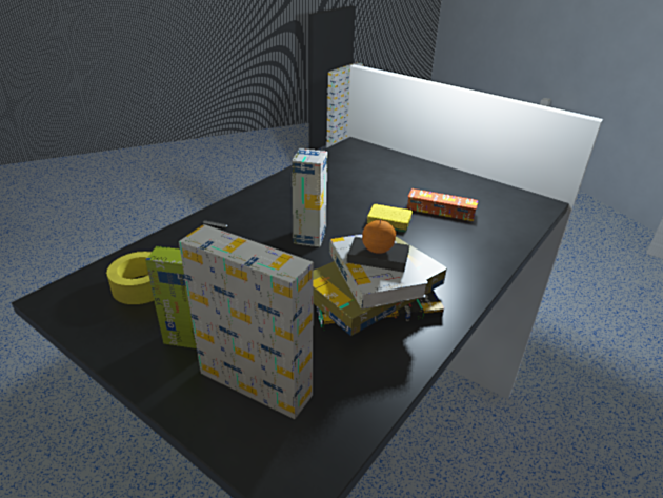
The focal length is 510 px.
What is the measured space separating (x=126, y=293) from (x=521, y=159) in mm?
1084

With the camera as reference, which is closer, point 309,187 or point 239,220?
point 309,187

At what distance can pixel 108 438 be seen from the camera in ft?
5.49

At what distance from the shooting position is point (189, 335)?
0.89 metres

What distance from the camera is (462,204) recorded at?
4.247 ft

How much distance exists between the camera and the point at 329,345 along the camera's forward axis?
922 mm

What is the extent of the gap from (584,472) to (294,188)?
1.32m

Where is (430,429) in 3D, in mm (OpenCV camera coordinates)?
(340, 614, 1735)

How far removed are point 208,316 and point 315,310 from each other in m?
0.28

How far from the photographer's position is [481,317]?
100.9cm

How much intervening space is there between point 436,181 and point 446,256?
38.7 centimetres

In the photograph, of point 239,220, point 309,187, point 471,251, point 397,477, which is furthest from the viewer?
point 397,477

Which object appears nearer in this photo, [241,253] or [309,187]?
[241,253]

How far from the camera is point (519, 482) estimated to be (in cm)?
158.1

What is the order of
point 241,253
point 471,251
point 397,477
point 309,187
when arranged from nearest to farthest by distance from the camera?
point 241,253 < point 309,187 < point 471,251 < point 397,477

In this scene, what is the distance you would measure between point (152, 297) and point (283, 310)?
44.6cm

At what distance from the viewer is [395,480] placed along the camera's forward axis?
5.171ft

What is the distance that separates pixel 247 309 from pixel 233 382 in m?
0.18

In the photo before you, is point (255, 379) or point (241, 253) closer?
point (241, 253)

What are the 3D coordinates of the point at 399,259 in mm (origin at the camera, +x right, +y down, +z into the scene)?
(127, 20, 949)

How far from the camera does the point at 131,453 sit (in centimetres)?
163.1

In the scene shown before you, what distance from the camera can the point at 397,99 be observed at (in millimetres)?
1587

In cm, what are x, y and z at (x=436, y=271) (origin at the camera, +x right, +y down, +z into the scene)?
(20.9, 4.4, 101.5)
